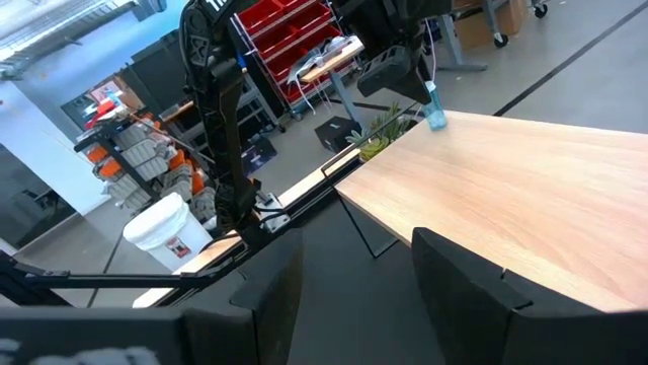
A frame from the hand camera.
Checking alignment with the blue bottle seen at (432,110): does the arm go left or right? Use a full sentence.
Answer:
In this image, the blue bottle seen at (432,110) sits on the gripper's right.
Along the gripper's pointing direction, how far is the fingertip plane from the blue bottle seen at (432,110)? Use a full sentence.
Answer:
Only counting the approach direction, the blue bottle seen at (432,110) is forward of the fingertip plane by 336mm.
